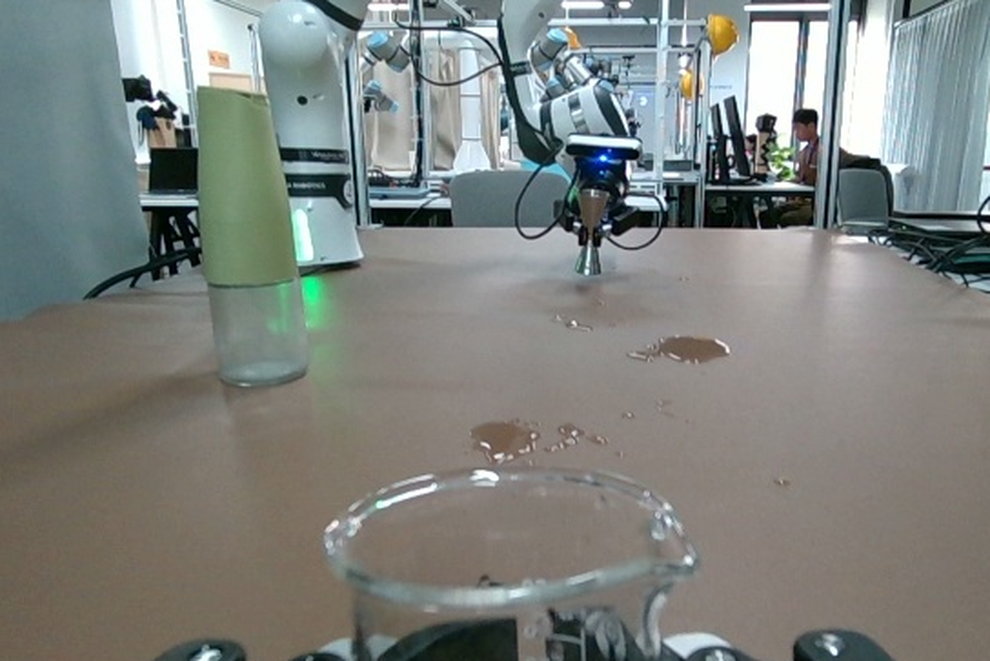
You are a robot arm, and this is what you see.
(1) how big is the bottle near (246, 233) lengthwise
(Unit: mm)
Solution: ~229 mm.
(2) Looking at this photo, is the bottle near (246, 233) or the jigger near (596, 199) farther from where the picture was taken?
Solution: The jigger.
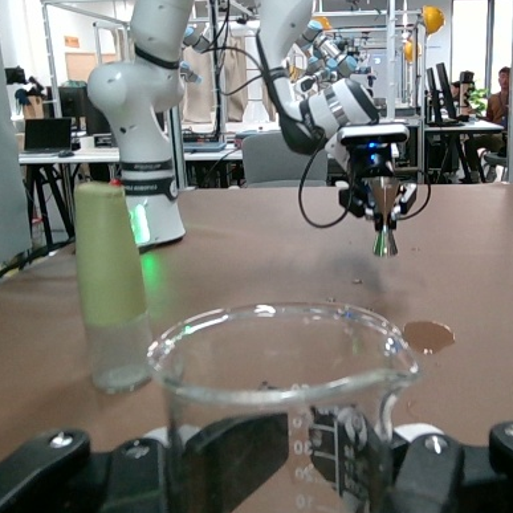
(3) Looking at this photo, is the cup near (283, 391) or the bottle near (112, 292) farther from where the picture was taken?
Solution: The bottle.
